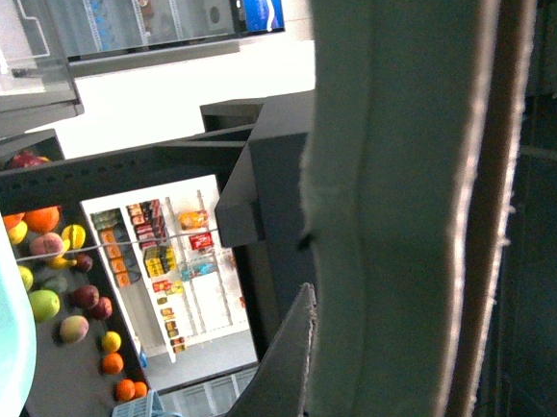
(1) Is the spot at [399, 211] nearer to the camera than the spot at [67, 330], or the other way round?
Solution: the spot at [399, 211]
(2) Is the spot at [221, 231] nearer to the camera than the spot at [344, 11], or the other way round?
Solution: the spot at [344, 11]
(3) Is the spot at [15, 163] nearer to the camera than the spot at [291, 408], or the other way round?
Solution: the spot at [291, 408]
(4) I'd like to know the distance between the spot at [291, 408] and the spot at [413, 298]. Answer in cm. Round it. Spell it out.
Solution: three centimetres
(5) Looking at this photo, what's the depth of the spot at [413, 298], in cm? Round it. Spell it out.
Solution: six centimetres
